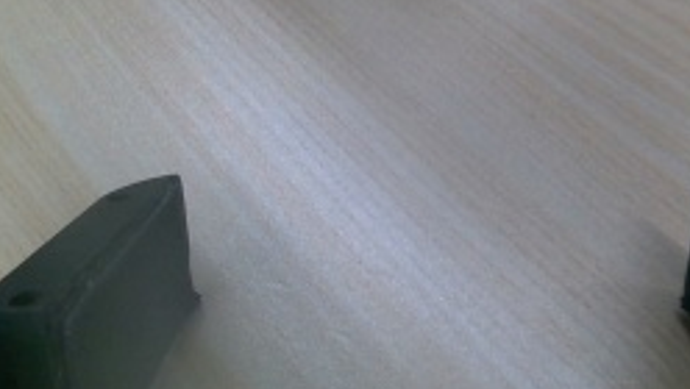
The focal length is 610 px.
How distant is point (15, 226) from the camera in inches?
4.42

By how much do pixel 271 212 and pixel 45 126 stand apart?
0.050m

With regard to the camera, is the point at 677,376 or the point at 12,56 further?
the point at 12,56

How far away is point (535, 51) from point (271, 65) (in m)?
0.054

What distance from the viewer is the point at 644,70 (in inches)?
4.58

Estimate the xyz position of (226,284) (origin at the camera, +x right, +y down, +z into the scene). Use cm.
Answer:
(-2.0, 1.5, 10.5)

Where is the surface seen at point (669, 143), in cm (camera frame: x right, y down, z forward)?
(6.1, -1.0, 10.9)

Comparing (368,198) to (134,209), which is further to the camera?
(368,198)

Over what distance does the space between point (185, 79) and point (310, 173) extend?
0.113 ft

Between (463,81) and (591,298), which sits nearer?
(591,298)

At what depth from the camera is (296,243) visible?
10.7 cm

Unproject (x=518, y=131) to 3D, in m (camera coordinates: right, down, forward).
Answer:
(0.033, -0.012, 0.113)

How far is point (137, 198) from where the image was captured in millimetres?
78

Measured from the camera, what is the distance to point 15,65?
0.129 meters

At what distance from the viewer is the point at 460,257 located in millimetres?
103

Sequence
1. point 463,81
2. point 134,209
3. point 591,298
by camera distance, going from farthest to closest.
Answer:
1. point 463,81
2. point 591,298
3. point 134,209

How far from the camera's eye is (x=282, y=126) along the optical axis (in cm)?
11.7

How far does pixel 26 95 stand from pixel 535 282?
105mm

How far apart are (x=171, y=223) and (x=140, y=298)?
0.013 m

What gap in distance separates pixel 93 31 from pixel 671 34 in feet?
0.401

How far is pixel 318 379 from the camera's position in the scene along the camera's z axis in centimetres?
9.7

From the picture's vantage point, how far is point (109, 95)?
0.124m

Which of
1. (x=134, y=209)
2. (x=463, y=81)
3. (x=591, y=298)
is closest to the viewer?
(x=134, y=209)
